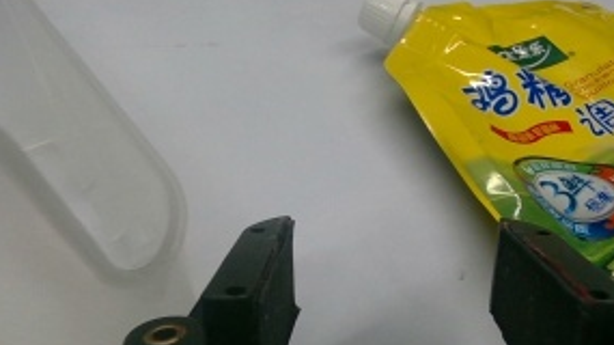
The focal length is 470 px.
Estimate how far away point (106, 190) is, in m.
0.152
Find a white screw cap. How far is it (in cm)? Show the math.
Location: (388, 14)
Opposite edges: (364, 0), (409, 26)
Span in pixels = √((409 - 364)² + (26 - 0)²) = 52 px
True span ≈ 2.2 cm
Depth = focal length · true span / span in pixels = 470 · 2.2 / 52 = 19.9 cm
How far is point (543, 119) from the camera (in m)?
0.176
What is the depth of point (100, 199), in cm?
15.0
